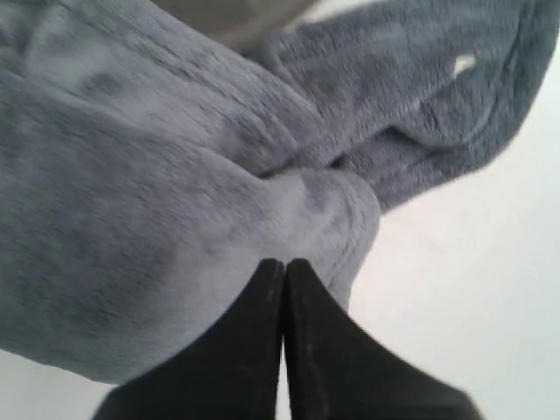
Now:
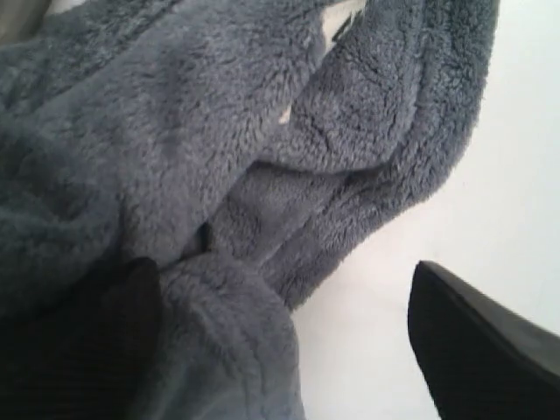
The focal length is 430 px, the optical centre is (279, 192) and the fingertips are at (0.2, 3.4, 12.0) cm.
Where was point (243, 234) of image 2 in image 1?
[363, 165]
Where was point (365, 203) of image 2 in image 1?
[435, 169]
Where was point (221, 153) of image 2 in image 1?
[383, 112]
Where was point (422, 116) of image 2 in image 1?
[490, 124]
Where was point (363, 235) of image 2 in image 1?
[428, 187]
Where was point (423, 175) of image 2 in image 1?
[481, 156]
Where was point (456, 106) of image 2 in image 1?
[509, 123]
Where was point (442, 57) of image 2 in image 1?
[507, 98]
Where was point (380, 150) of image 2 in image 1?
[463, 135]
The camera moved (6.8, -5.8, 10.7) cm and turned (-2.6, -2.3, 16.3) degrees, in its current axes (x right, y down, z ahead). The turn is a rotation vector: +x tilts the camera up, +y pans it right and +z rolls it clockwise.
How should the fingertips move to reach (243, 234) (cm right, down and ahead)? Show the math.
In image 1: (363, 165)
Lens distortion: small
With the camera's turn undone = (363, 165) rotated by (2.6, 2.3, -16.3) degrees = (367, 120)
Shift in x = 367 - 243 = 124 px
Pixels from centre = 367 - 279 = 88 px
Depth = (focal length * move right - pixels from centre * move ahead) / shift = (430 * 6.8 - 88 * 10.7) / 124 = (2924 - 941.6) / 124 = 1982.4 / 124 = 16.0 cm
Right of the camera = (x - centre x) * depth / focal length = (243 - 279) * 16.0 / 430 = -1.3 cm
Down from the camera = (y - centre y) * depth / focal length = (234 - 192) * 16.0 / 430 = 1.6 cm
Offset = (right, down, depth) - fingertips = (-1.3, 1.6, 16.0) - (0.2, 3.4, 12.0) = (-1.5, -1.8, 4.0) cm
Is that point where the fingertips would close? no
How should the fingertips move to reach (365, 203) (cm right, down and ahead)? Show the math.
In image 1: (435, 169)
Lens distortion: small
With the camera's turn undone = (435, 169) rotated by (2.6, 2.3, -16.3) degrees = (440, 103)
Shift in y = 103 - 203 = -100 px
Pixels from centre = 103 - 192 = -89 px
Depth = (focal length * move down - pixels from centre * move ahead) / shift = (430 * (-5.8) - (-89) * 10.7) / (-100) = (-2494 - (-952.3)) / (-100) = -1541.7 / (-100) = 15.4 cm
Right of the camera = (x - centre x) * depth / focal length = (365 - 279) * 15.4 / 430 = 3.1 cm
Down from the camera = (y - centre y) * depth / focal length = (203 - 192) * 15.4 / 430 = 0.4 cm
Offset = (right, down, depth) - fingertips = (3.1, 0.4, 15.4) - (0.2, 3.4, 12.0) = (2.9, -3.0, 3.4) cm
Is that point where the fingertips would close? no
